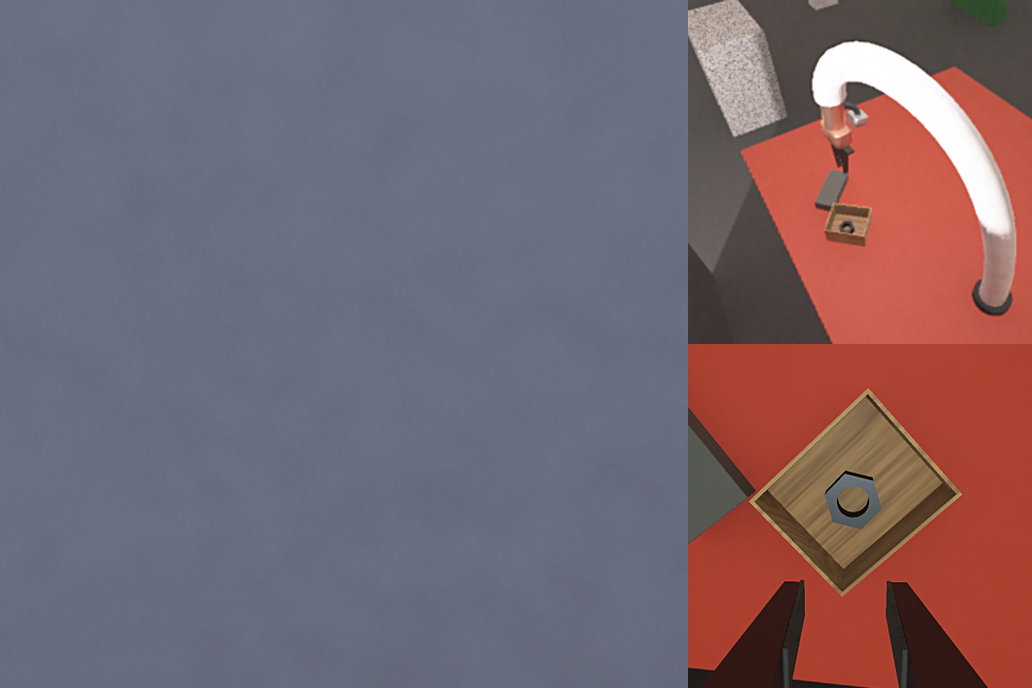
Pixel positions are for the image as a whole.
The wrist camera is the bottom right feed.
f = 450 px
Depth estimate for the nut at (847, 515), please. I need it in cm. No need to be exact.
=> 35 cm
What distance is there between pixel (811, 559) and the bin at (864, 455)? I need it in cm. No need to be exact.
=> 9 cm
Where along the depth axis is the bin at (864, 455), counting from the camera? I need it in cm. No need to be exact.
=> 36 cm
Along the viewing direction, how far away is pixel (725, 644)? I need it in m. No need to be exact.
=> 0.39 m
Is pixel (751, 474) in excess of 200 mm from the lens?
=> Yes
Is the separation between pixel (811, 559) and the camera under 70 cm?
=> Yes
